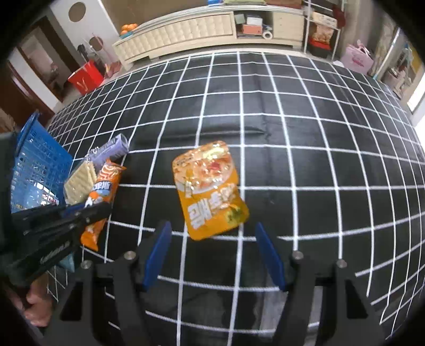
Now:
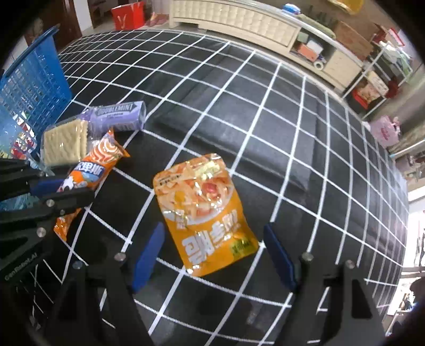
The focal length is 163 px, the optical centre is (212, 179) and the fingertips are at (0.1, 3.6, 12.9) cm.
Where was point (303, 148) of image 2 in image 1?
[250, 103]
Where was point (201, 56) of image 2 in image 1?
[151, 83]
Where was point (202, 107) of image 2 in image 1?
[162, 118]
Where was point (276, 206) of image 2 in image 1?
[241, 154]
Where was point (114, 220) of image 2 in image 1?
[128, 217]
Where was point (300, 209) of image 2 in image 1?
[266, 148]
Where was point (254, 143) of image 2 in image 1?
[207, 121]
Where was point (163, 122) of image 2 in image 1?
[140, 140]
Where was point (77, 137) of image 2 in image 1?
[88, 172]
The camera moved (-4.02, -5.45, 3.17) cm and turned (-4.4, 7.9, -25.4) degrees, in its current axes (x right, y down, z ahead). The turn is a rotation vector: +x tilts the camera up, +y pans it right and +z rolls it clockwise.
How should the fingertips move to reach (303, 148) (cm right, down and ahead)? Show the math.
Match in image 1: (250, 103)
Lens distortion: too large to triangulate
Depth ≈ 16.9 cm
Right of the camera ≈ 10.7 cm
Down from the camera ≈ -3.6 cm
Offset = (right, down, depth) − fingertips = (10.7, -3.6, 16.9) − (0.1, 3.6, 12.9) = (10.6, -7.2, 4.0) cm
Between the fingers? no
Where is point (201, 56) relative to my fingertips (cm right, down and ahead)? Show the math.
Match in image 1: (151, 83)
Lens distortion: too large to triangulate
Depth ≈ 20.6 cm
Right of the camera ≈ -1.8 cm
Down from the camera ≈ -19.7 cm
Offset = (right, down, depth) − fingertips = (-1.8, -19.7, 20.6) − (0.1, 3.6, 12.9) = (-1.9, -23.3, 7.7) cm
Between the fingers? no
